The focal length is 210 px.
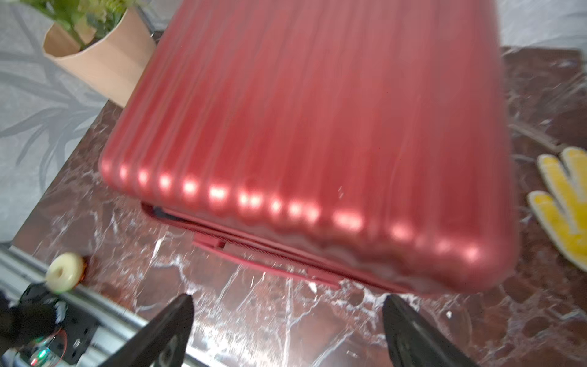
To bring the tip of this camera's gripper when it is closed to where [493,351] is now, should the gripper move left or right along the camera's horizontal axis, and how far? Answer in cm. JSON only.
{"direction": "right", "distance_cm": 28.1}

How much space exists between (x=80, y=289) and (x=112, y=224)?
0.129 metres

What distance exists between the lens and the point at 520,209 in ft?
1.089

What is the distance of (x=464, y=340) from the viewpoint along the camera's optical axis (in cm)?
28.8

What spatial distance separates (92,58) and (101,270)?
396mm

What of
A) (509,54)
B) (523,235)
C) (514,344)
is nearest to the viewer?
(514,344)

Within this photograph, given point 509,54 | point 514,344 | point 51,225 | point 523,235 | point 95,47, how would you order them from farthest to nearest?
point 51,225
point 509,54
point 95,47
point 523,235
point 514,344

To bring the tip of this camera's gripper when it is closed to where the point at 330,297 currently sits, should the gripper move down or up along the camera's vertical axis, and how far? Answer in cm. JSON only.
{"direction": "down", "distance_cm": 12.1}

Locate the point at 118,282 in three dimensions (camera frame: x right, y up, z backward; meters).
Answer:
(-0.336, -0.181, -0.411)

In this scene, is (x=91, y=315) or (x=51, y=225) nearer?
(x=91, y=315)

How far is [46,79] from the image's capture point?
1.772ft

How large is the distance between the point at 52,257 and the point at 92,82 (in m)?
0.373

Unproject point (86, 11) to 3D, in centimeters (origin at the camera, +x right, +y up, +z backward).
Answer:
(-39.1, 31.6, -40.1)

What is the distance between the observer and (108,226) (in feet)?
1.514

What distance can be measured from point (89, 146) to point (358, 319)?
0.758 meters

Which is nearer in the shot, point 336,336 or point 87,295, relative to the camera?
point 336,336

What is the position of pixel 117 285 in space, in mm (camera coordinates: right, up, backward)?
(-337, -186, -409)

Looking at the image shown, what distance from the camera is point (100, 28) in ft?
1.399

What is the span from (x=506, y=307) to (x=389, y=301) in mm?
356

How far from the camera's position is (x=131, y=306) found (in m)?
0.389

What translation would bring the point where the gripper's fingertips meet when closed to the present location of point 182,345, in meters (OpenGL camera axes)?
(-0.044, -0.012, 0.009)

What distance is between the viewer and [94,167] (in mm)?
533

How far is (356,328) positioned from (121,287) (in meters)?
0.442

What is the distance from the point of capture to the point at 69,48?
0.480 meters

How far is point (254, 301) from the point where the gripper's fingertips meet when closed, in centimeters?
29.7

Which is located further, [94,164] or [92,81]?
[94,164]

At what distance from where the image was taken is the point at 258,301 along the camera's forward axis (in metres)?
0.353
